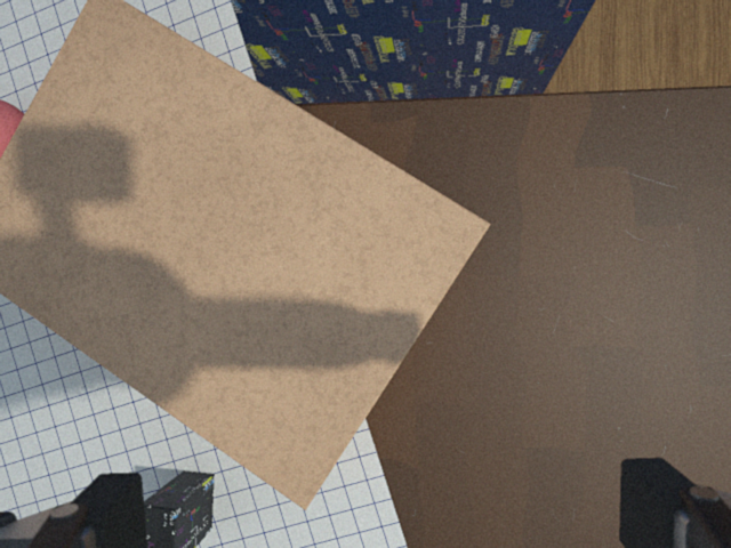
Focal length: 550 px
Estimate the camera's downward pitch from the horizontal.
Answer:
About 82 deg.
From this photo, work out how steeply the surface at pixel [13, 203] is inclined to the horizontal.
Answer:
About 0 deg.
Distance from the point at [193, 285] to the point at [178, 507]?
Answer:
About 12.2 cm.
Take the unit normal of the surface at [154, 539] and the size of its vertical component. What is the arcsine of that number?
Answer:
About 90 deg.
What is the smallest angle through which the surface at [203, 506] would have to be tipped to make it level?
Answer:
About 90 deg.
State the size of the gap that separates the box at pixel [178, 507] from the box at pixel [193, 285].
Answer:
About 4.1 cm.
